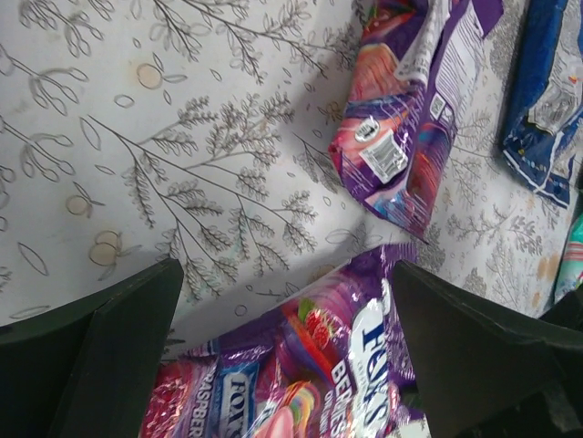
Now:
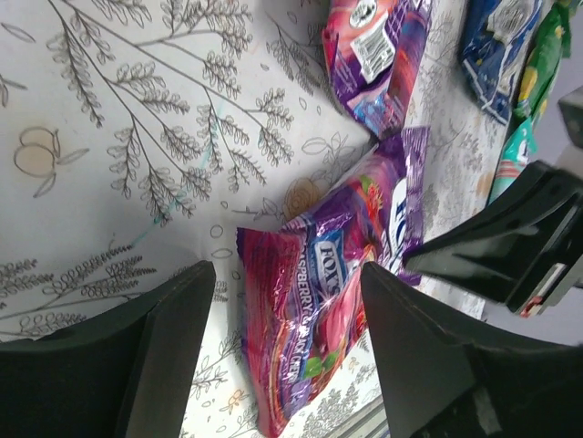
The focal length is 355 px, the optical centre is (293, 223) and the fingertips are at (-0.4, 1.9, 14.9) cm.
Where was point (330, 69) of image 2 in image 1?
[339, 175]
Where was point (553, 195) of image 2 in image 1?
out of view
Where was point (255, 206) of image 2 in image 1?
[278, 289]
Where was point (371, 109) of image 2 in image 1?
[391, 205]
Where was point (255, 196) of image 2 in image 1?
[278, 281]
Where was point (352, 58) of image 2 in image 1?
[363, 165]
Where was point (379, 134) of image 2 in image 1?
[406, 227]
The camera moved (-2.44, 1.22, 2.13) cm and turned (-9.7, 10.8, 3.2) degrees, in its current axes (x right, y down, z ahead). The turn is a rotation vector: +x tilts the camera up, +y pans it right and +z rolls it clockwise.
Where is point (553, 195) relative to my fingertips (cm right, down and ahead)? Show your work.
Match in image 1: out of view, so can't triangulate
Depth by eye: about 23.4 cm
Right of the camera: about 17.4 cm
Down from the camera: about -1.9 cm
From the fingertips = (right, down, depth) - fingertips = (17.4, -1.9, 23.4) - (-0.4, 1.9, 14.9) = (17.8, -3.8, 8.5) cm
If I closed now, would that point be between the fingertips? no
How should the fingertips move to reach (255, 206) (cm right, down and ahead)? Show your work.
Match in image 1: (278, 289)
Lens distortion: small
Without the rotation = (278, 289) rotated by (9.7, -10.8, -3.2) degrees = (212, 232)
Shift in x = 212 - 255 = -43 px
Pixels from centre = 212 - 293 = -81 px
Depth = (focal length * move right - pixels from centre * move ahead) / shift = (355 * (-2.44) - (-81) * 2.13) / (-43) = (-866.2 - (-172.53)) / (-43) = -693.67 / (-43) = 16.1 cm
Right of the camera = (x - centre x) * depth / focal length = (255 - 293) * 16.1 / 355 = -1.7 cm
Down from the camera = (y - centre y) * depth / focal length = (206 - 223) * 16.1 / 355 = -0.8 cm
From the fingertips = (right, down, depth) - fingertips = (-1.7, -0.8, 16.1) - (-0.4, 1.9, 14.9) = (-1.3, -2.7, 1.2) cm
If I closed now, would that point be between the fingertips? no
